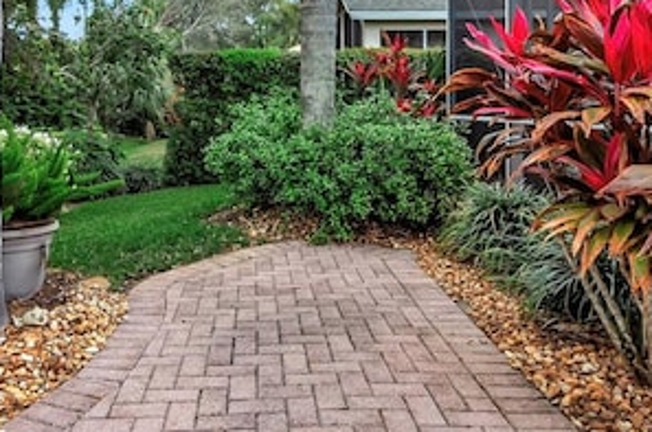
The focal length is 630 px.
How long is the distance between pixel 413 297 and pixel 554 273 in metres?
0.86

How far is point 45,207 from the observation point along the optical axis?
3.78 m

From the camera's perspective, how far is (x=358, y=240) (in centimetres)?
553

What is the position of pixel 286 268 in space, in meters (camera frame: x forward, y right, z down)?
(4.70, -0.31, 0.36)

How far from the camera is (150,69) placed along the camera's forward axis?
932 centimetres

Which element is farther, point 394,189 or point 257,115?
point 257,115

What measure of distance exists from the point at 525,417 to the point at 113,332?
204 centimetres

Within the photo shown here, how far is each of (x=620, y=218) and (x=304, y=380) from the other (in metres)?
1.50

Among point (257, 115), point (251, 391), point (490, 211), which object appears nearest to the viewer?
point (251, 391)

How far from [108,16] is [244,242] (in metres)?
5.45

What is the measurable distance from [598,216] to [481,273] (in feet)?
8.32

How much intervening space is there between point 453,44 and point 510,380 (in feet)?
21.5

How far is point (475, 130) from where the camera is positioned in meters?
7.47

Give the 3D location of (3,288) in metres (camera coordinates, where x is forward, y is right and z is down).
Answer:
(3.31, -1.76, 0.39)

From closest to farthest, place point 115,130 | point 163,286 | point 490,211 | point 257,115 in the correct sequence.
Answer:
1. point 163,286
2. point 490,211
3. point 257,115
4. point 115,130

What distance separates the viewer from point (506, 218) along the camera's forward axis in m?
4.99

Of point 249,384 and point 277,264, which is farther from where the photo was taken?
point 277,264

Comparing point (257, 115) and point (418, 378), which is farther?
point (257, 115)

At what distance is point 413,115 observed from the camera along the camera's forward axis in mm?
6780

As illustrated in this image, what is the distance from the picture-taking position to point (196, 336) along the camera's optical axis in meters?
3.40

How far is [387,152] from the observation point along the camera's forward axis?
5.35 meters

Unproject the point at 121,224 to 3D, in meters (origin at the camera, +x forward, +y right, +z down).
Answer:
(5.93, -1.99, 0.07)

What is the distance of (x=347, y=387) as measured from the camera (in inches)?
115
